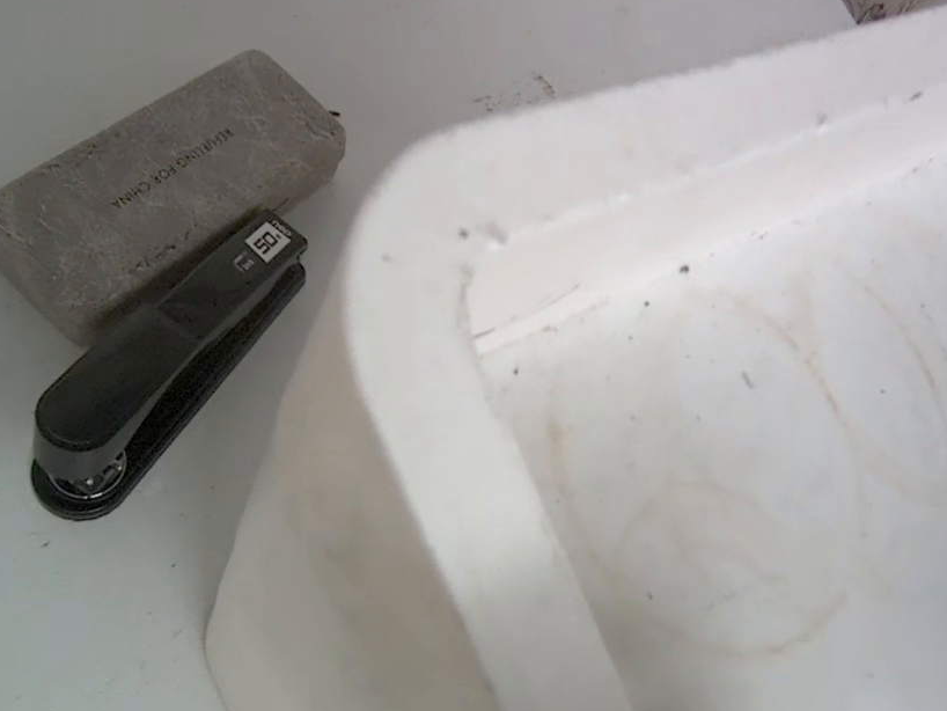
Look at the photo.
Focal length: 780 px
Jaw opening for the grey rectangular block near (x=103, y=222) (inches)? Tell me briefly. The width of the grey rectangular block near (x=103, y=222) is 2.7in.
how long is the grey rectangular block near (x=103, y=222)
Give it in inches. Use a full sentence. The true length of the grey rectangular block near (x=103, y=222), not its pixel size, is 6.3in.
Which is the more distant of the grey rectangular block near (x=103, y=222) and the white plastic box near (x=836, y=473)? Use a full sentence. Of the grey rectangular block near (x=103, y=222) and the white plastic box near (x=836, y=473), the camera is farther from the grey rectangular block.
